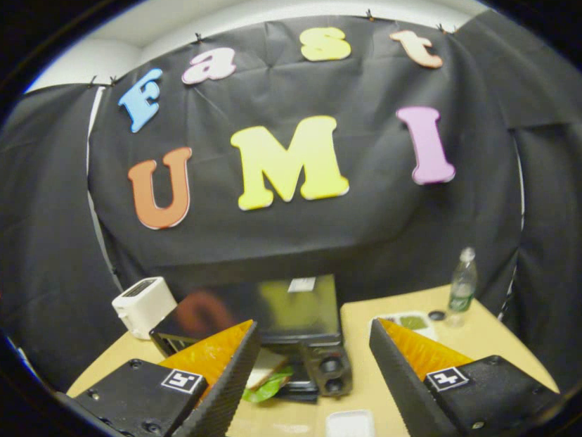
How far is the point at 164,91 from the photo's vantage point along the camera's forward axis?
65.1 cm

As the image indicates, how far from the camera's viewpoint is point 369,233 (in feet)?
2.03

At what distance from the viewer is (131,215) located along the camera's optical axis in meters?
0.71

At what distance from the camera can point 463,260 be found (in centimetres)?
39.0

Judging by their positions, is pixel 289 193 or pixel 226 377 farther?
pixel 289 193

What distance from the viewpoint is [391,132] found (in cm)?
59.2

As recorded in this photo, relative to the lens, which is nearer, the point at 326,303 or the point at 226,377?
the point at 226,377

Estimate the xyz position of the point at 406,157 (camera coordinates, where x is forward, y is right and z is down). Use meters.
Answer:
(0.586, 0.339, -0.212)

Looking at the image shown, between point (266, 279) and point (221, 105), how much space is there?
0.66 metres

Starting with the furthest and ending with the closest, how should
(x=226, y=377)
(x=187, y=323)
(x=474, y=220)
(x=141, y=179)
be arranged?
(x=141, y=179) > (x=474, y=220) > (x=187, y=323) > (x=226, y=377)

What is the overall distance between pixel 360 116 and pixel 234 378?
731mm

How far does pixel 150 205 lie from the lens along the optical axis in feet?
2.29

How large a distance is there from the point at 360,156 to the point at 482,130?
0.52 m

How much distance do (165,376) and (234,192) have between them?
0.63 meters

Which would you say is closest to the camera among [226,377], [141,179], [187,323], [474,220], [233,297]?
[226,377]

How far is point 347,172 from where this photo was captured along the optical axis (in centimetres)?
62.6

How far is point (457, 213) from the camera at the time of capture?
581 millimetres

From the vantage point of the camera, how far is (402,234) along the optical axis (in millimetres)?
613

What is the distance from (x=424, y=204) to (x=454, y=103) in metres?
0.45

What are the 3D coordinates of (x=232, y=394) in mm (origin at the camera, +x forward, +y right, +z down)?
(70, -30, 90)

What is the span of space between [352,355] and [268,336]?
9.33 inches

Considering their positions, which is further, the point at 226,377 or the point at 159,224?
the point at 159,224

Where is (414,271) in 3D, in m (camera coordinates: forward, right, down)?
(0.618, 0.391, 0.185)
